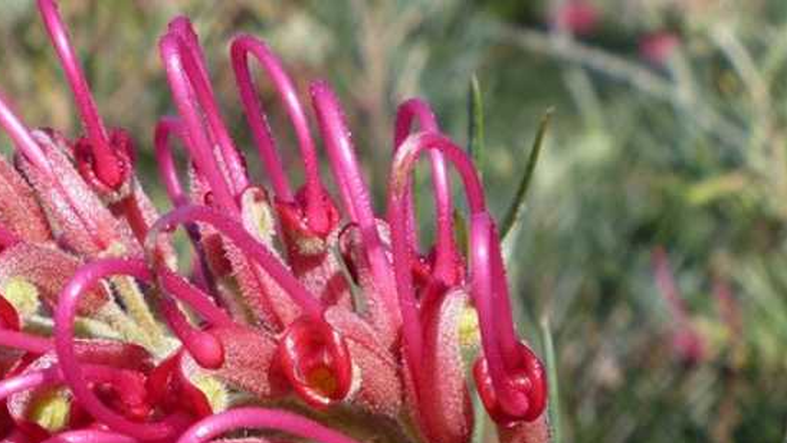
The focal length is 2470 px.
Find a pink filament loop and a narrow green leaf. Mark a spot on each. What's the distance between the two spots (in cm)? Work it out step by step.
Pink filament loop: pixel (407, 229), depth ≈ 16.4 cm
Narrow green leaf: pixel (525, 176), depth ≈ 16.9 cm
Difference in the image plane ≈ 0.9 cm
Depth difference = 16.9 − 16.4 = 0.5 cm
Distance = √(difference in the image plane² + depth difference²) = √(0.9² + 0.5²) = 1.0 cm
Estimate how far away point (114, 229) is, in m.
0.170
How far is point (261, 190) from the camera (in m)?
0.170
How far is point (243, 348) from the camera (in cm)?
16.3
